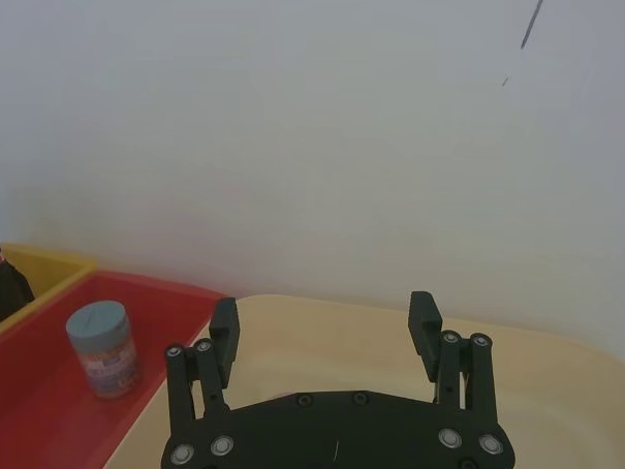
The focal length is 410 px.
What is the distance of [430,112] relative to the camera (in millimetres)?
321

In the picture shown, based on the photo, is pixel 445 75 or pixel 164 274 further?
pixel 164 274

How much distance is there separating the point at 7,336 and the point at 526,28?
48.8 cm

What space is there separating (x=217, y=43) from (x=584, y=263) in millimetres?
362

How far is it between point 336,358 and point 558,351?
196 mm

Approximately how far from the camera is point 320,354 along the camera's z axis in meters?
0.407

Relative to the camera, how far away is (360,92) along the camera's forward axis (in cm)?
32.8

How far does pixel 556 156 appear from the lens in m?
0.311

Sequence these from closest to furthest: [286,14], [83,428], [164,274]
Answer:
1. [286,14]
2. [83,428]
3. [164,274]

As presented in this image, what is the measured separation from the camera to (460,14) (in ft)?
0.937

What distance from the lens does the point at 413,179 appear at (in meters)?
0.348

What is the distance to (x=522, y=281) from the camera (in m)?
0.362

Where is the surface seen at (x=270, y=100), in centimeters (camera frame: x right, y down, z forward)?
(-3.7, -11.6, 35.1)

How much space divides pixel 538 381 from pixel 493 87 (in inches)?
10.04

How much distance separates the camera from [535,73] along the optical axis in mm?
290

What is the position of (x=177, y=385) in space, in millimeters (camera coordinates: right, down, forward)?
(-45, 50, 133)

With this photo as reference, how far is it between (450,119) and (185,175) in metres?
0.258

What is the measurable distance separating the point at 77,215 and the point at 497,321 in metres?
0.479

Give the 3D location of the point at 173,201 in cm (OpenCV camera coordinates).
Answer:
(-14.9, -3.5, 43.1)

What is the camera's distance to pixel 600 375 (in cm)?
33.3

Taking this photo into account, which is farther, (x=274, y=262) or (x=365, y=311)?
(x=274, y=262)

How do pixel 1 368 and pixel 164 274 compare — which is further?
pixel 164 274

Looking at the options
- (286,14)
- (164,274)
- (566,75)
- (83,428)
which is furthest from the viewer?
(164,274)
